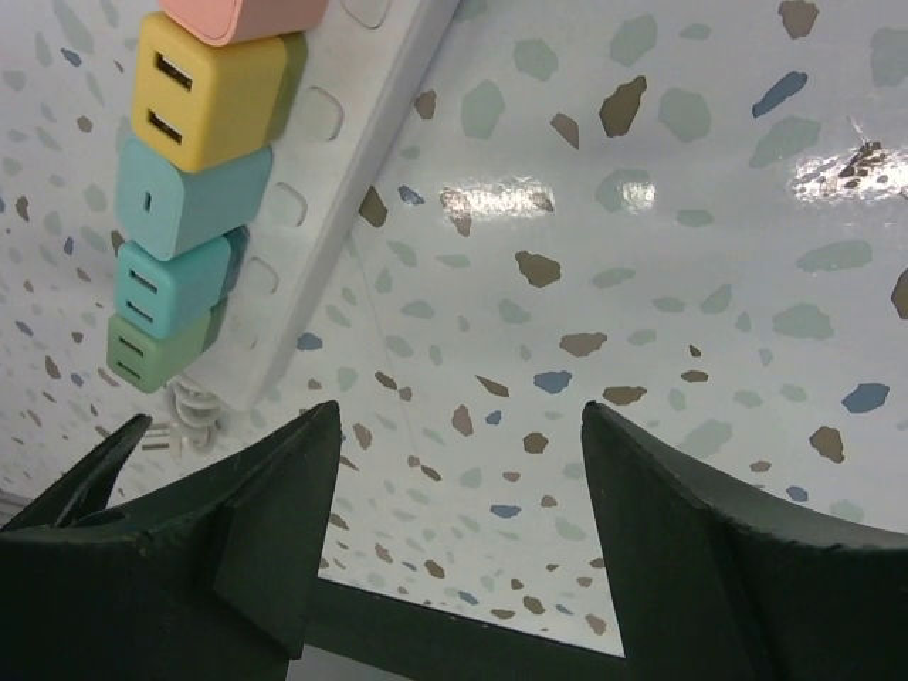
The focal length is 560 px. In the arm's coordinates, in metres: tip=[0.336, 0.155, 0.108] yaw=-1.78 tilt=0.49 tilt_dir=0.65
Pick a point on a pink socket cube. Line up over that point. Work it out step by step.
Pink socket cube: pixel (250, 24)
Where the gripper would land: (553, 272)
Offset right in the image: about -0.071 m
Offset up in the image: about 0.089 m
Image right, in the arm's axes = (cos(yaw), sin(yaw)) = (cos(-1.78), sin(-1.78)) = (-0.208, -0.978)
Image up, in the arm's axes = (-sin(yaw), cos(yaw)) = (0.978, -0.208)
Move = offset right * image right + offset up * image up = -0.071 * (-0.208, -0.978) + 0.089 * (0.978, -0.208) = (0.102, 0.051) m
New position = tip + move = (0.336, 0.155) + (0.102, 0.051) = (0.438, 0.206) m
Distance to move = sqrt(0.102^2 + 0.051^2) = 0.114 m
Lined up to begin with (within 0.02 m)? 0.114 >= 0.02, so no
